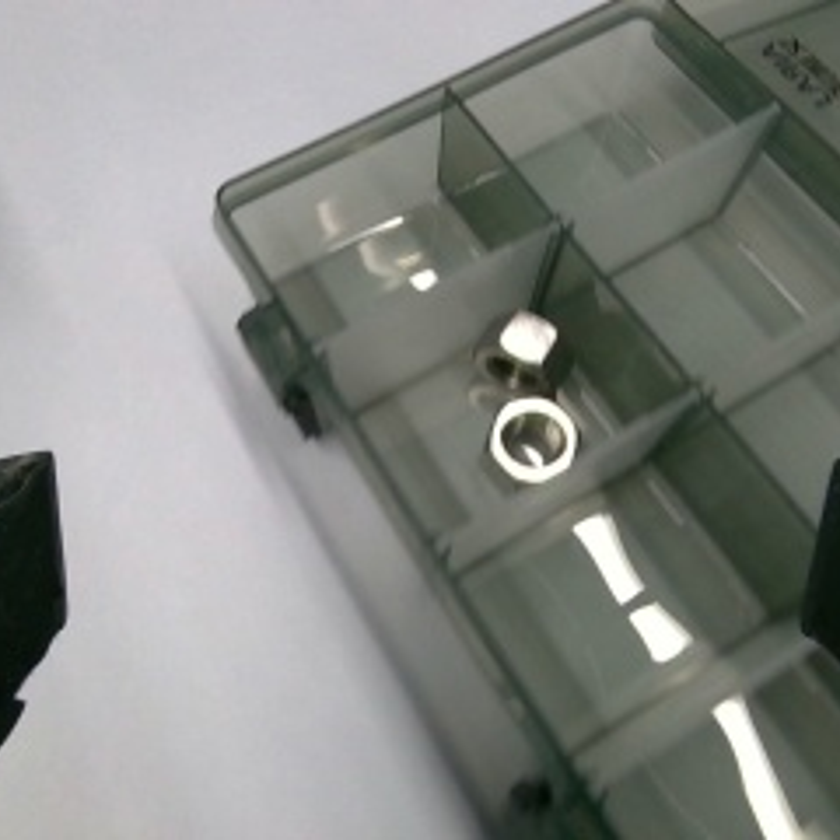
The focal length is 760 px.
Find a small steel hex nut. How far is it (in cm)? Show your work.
Location: (523, 358)
Edge pixels: (488, 332), (563, 377)
Apparent span = √((563 - 488)² + (377 - 332)²) = 87 px
Physical span ≈ 2.1 cm
Distance = focal length · physical span / apparent span = 760 · 2.1 / 87 = 18.3 cm
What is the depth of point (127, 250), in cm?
22.3
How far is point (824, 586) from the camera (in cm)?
8.3
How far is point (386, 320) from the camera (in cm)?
16.3
